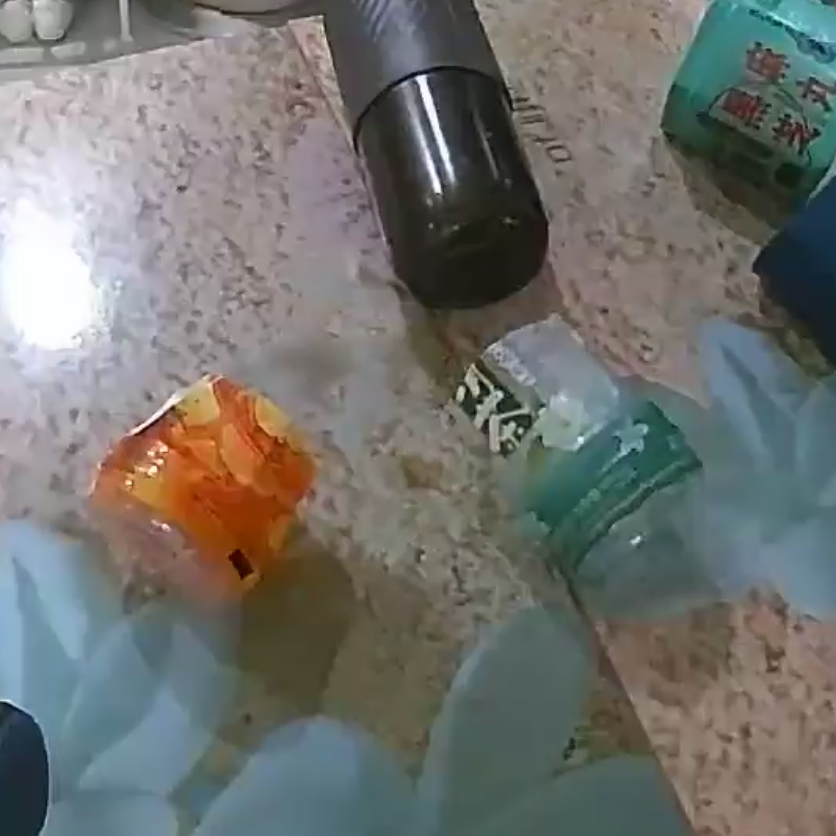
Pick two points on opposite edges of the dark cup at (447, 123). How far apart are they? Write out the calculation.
True size ≈ 7.2 cm
Endpoints: (354, 152), (511, 104)
Size in the image = √((511 − 354)² + (152 − 104)²) = 164 px
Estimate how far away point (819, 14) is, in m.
0.441
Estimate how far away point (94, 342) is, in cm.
38.7
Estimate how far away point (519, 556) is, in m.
0.370
